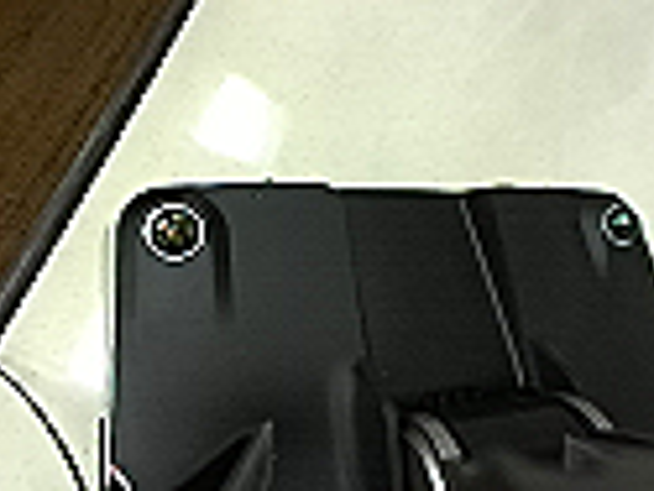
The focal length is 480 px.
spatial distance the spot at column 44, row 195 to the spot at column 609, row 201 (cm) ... 76.6
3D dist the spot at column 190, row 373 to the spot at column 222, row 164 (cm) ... 43.4
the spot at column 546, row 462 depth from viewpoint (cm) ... 35.5
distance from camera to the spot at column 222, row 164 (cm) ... 77.1
